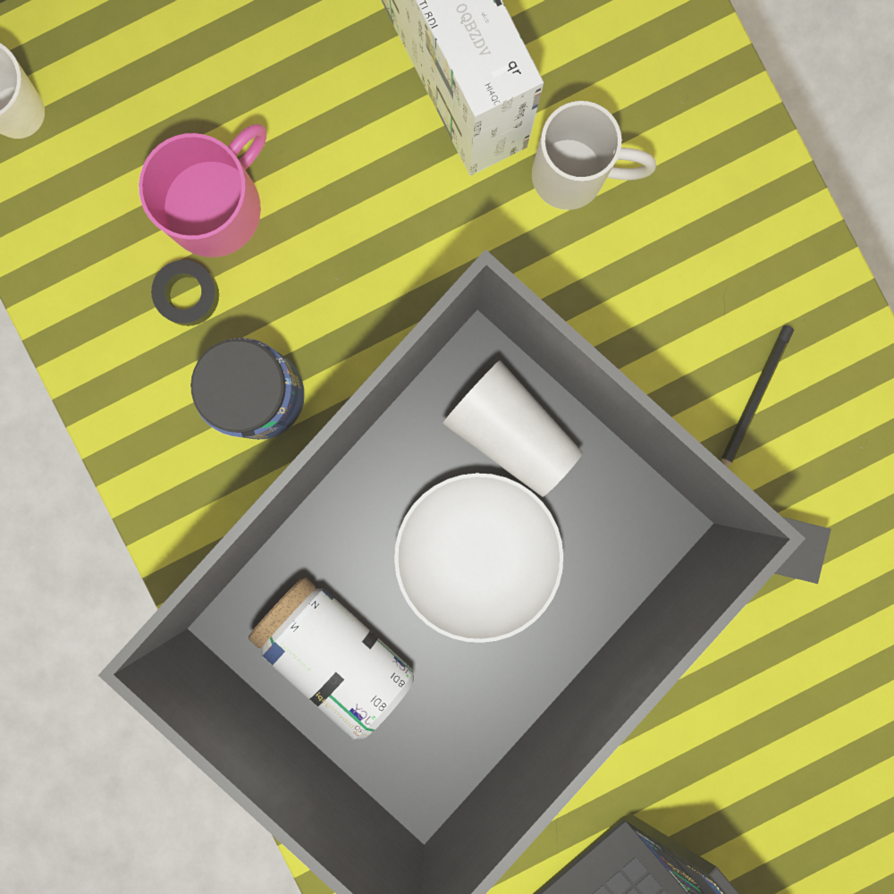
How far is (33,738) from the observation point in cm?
164.5

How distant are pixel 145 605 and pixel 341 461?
2.615ft

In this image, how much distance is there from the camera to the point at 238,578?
0.97 meters

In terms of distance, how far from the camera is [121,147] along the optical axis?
3.228 feet

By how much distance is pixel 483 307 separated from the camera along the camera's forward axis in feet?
3.08

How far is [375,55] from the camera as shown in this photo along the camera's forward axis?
0.99 m

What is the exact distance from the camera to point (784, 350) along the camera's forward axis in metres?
0.97

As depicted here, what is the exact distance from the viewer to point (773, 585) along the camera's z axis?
0.98 metres

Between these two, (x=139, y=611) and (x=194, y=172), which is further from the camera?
(x=139, y=611)

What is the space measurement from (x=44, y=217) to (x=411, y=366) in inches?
15.04

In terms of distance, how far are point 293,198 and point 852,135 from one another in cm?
104.7

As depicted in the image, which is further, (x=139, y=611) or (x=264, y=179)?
(x=139, y=611)

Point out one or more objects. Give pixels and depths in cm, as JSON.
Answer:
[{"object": "bowl", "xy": [478, 558], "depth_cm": 97.0}, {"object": "mug", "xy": [203, 191], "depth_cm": 97.9}]

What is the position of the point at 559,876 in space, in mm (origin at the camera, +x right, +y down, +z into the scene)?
(99, 378, 961)

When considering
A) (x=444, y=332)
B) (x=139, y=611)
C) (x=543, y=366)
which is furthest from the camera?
(x=139, y=611)

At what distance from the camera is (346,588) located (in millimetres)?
974

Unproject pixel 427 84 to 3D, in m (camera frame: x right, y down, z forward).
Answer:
(-0.017, -0.319, 0.961)

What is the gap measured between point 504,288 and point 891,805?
592mm
